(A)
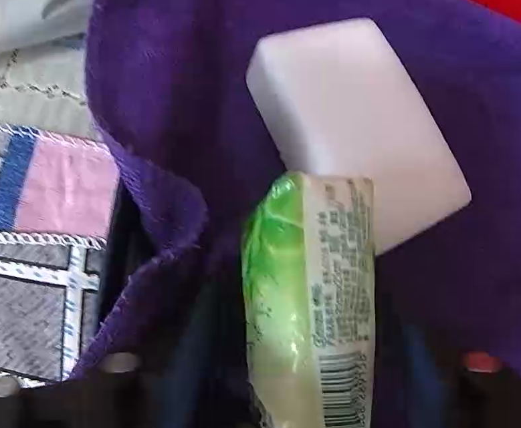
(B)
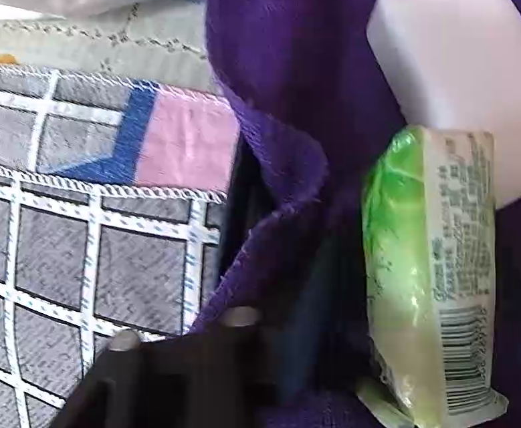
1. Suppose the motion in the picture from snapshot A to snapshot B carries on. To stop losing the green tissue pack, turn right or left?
Right.
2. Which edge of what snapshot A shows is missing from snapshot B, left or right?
Right.
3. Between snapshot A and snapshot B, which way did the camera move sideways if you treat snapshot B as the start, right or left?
Right.
